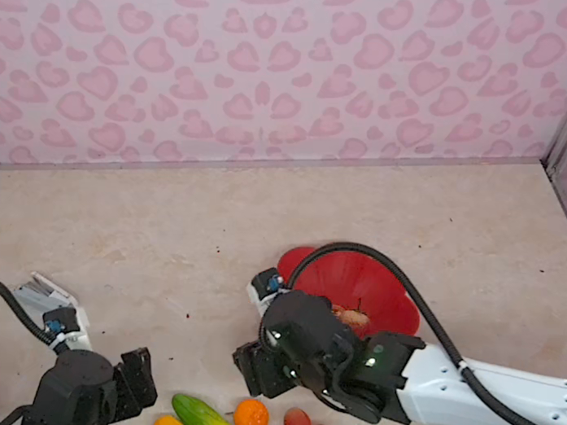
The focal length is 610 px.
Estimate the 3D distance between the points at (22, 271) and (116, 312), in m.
0.19
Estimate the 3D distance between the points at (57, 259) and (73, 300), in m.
0.12
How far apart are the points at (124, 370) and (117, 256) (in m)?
0.43
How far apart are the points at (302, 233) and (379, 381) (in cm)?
56.0
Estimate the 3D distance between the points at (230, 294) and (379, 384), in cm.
48.5
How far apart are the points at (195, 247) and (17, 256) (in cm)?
32.2
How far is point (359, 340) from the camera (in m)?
0.65
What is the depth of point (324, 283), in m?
1.05
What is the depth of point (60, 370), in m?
0.58
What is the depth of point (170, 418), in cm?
87.1
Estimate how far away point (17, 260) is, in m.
1.09
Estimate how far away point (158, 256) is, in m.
1.09
